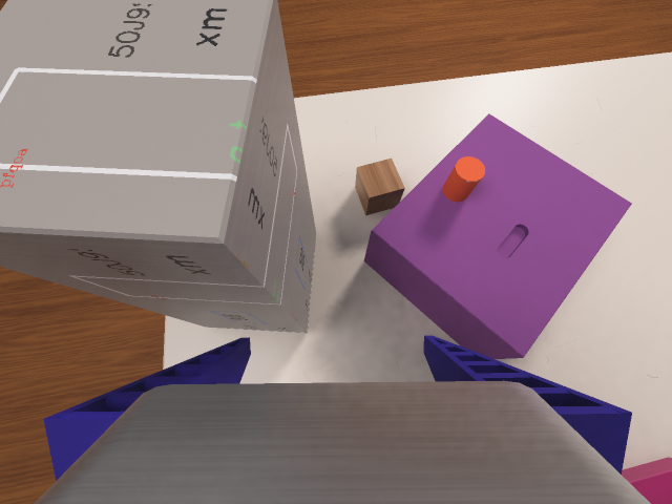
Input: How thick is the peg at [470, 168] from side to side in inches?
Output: 0.6 inches.
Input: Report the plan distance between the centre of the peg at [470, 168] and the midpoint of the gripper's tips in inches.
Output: 4.4 inches.
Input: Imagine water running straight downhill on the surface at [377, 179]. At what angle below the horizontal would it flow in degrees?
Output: 0 degrees.
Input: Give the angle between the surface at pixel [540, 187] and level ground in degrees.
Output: 0 degrees.
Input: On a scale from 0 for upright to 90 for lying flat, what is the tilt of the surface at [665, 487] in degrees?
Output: 90 degrees.
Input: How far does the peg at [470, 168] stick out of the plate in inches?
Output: 0.8 inches.
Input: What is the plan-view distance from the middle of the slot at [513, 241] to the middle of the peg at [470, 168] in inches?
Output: 1.6 inches.
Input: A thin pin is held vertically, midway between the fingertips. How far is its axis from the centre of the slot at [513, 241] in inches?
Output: 4.4 inches.
